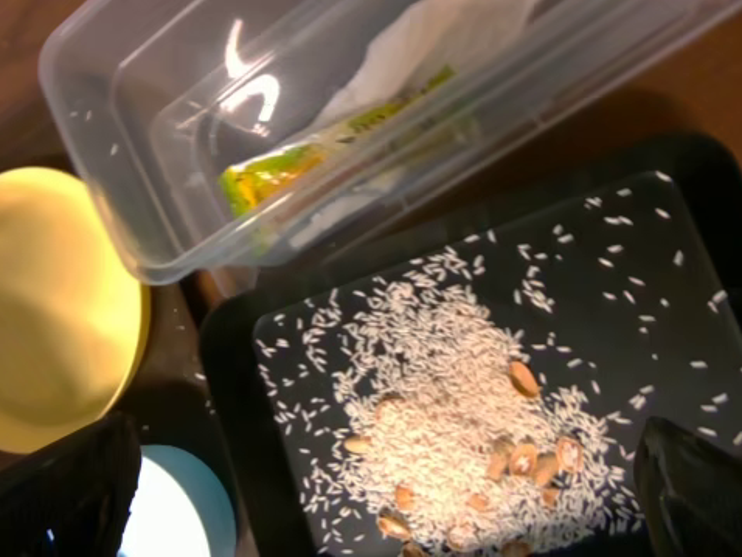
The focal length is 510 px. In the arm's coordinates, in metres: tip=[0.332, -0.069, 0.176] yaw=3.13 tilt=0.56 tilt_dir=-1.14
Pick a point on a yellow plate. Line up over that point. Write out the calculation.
Yellow plate: pixel (31, 303)
Going straight down, the gripper lands at: (468, 364)
Offset right in the picture ~ -0.298 m
Offset up in the picture ~ 0.032 m
Picture right, in the arm's axes = (cos(yaw), sin(yaw)) = (cos(3.13), sin(3.13)) = (-1.000, 0.012)
Picture up, in the arm's axes = (-sin(yaw), cos(yaw)) = (-0.012, -1.000)
Move = offset right * picture right + offset up * picture up = -0.298 * (-1.000, 0.012) + 0.032 * (-0.012, -1.000) = (0.298, -0.036) m
Goal = tip + move = (0.332, -0.069) + (0.298, -0.036) = (0.630, -0.105) m
Length of the move = sqrt(0.298**2 + (-0.036)**2) = 0.300 m
Lined up before moving (within 0.02 m)? 0.300 >= 0.02, so no
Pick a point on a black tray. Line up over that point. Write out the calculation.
Black tray: pixel (689, 159)
Going straight down, the gripper lands at: (468, 364)
Offset right in the picture ~ 0.103 m
Offset up in the picture ~ 0.098 m
Picture right, in the arm's axes = (cos(yaw), sin(yaw)) = (cos(3.13), sin(3.13)) = (-1.000, 0.012)
Picture up, in the arm's axes = (-sin(yaw), cos(yaw)) = (-0.012, -1.000)
Move = offset right * picture right + offset up * picture up = 0.103 * (-1.000, 0.012) + 0.098 * (-0.012, -1.000) = (-0.104, -0.097) m
Goal = tip + move = (0.332, -0.069) + (-0.104, -0.097) = (0.228, -0.166) m
Length of the move = sqrt((-0.104)**2 + (-0.097)**2) = 0.142 m
Lined up before moving (within 0.02 m)? 0.142 >= 0.02, so no
